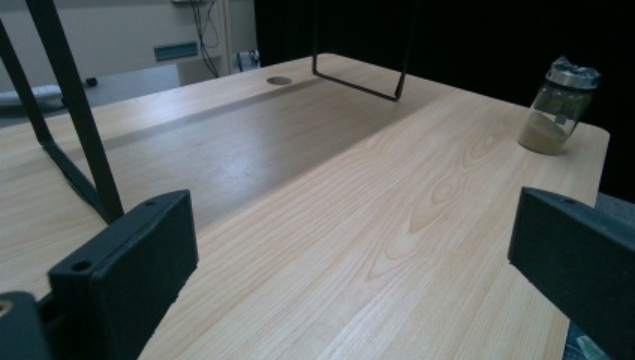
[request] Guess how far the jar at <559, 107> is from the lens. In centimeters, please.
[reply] 48.3 cm.
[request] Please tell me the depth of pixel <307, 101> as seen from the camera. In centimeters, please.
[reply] Maybe 66.2 cm.
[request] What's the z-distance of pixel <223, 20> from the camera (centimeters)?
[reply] Close to 169.6 cm.
